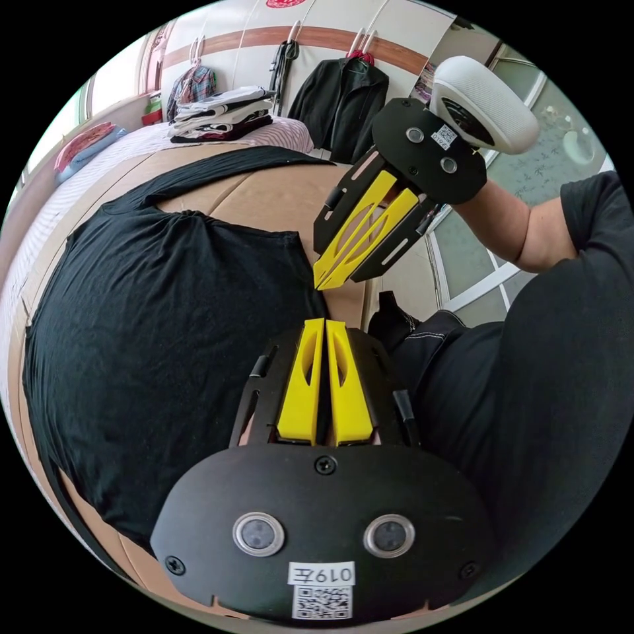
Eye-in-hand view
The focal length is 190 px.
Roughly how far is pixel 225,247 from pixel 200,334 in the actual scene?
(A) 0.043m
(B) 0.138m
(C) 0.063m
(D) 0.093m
B
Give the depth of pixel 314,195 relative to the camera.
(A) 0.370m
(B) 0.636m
A
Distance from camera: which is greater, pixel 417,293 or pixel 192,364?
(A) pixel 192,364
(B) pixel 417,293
B
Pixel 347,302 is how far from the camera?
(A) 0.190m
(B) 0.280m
B
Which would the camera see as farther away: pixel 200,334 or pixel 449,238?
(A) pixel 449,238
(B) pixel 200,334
A
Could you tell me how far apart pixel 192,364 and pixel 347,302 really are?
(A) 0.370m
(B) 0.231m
B
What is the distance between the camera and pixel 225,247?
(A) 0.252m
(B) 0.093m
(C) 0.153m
A
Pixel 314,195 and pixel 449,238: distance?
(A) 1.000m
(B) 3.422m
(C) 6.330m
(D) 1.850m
D
